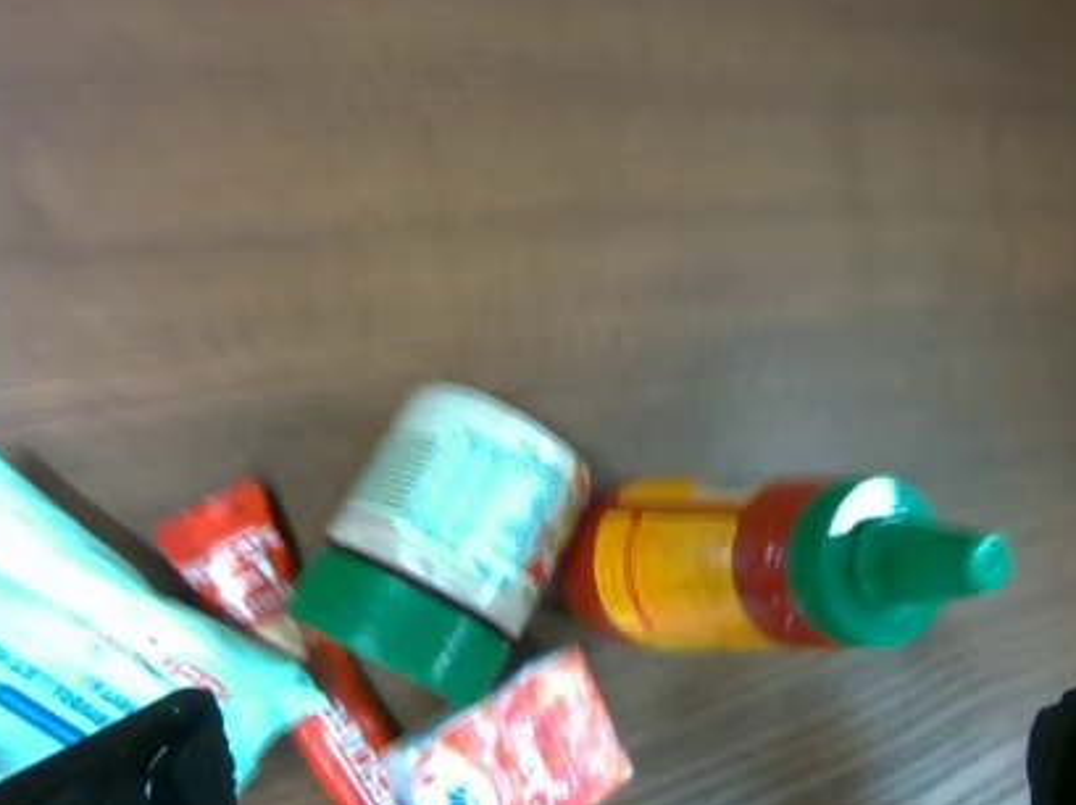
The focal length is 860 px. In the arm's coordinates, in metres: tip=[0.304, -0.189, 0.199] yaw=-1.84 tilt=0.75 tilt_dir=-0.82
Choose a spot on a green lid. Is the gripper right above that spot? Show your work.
Green lid: at (382, 616)
Spot straight below the gripper: (393, 639)
Gap right in the picture ≈ -0.004 m
Gap up in the picture ≈ 0.006 m
Picture right, in the arm's axes = (cos(yaw), sin(yaw)) = (cos(-1.84), sin(-1.84)) = (-0.266, -0.964)
Picture up, in the arm's axes = (-sin(yaw), cos(yaw)) = (0.964, -0.266)
Move = gap right · picture right + gap up · picture up = -0.004 · (-0.266, -0.964) + 0.006 · (0.964, -0.266) = (0.007, 0.002) m
New position = tip + move = (0.304, -0.189) + (0.007, 0.002) = (0.311, -0.187) m
Length of the move = √(0.007² + 0.002²) = 0.007 m
Lined up (within 0.02 m)? 0.007 < 0.02, so yes
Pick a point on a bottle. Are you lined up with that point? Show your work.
Bottle: at (808, 564)
Spot straight below the gripper: (393, 639)
Gap right in the picture ≈ 0.083 m
Gap up in the picture ≈ 0.021 m
Picture right, in the arm's axes = (cos(yaw), sin(yaw)) = (cos(-1.84), sin(-1.84)) = (-0.266, -0.964)
Picture up, in the arm's axes = (-sin(yaw), cos(yaw)) = (0.964, -0.266)
Move = gap right · picture right + gap up · picture up = 0.083 · (-0.266, -0.964) + 0.021 · (0.964, -0.266) = (-0.002, -0.086) m
New position = tip + move = (0.304, -0.189) + (-0.002, -0.086) = (0.302, -0.275) m
Length of the move = √((-0.002)² + (-0.086)²) = 0.086 m
Lined up (within 0.02 m)? 0.086 ≥ 0.02, so no
